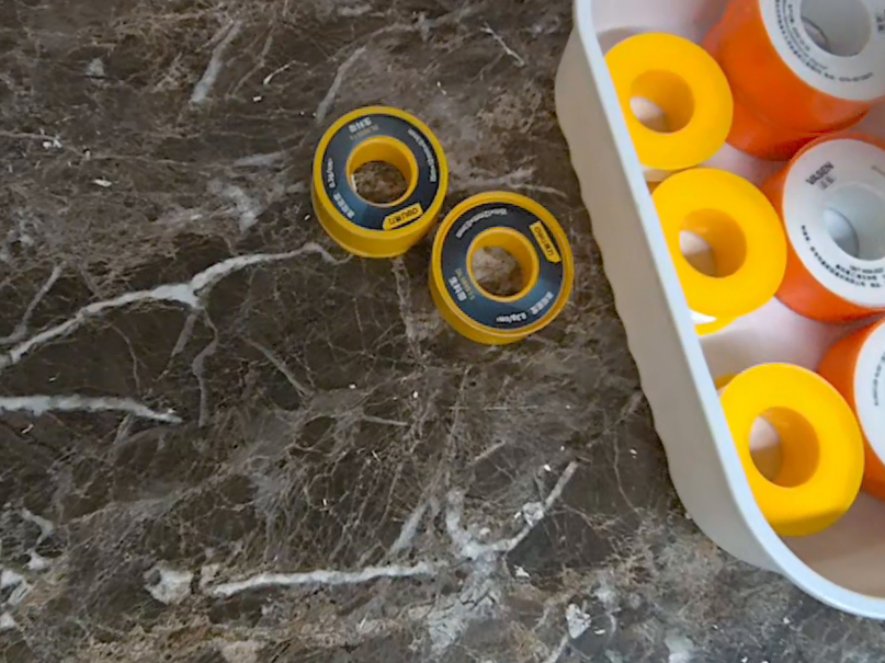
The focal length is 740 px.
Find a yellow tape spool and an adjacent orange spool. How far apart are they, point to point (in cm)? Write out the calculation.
Yellow tape spool: pixel (377, 229), depth ≈ 29.0 cm
Adjacent orange spool: pixel (816, 37), depth ≈ 30.4 cm
Difference in the image plane ≈ 19.6 cm
Depth difference = 30.4 - 29.0 = 1.4 cm
Distance = √(difference in the image plane² + depth difference²) = √(19.6² + 1.4²) = 19.6 cm
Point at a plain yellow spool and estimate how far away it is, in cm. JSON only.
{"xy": [787, 398], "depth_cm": 27.4}
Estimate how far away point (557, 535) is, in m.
0.282
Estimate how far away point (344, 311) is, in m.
0.298
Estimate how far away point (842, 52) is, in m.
0.300
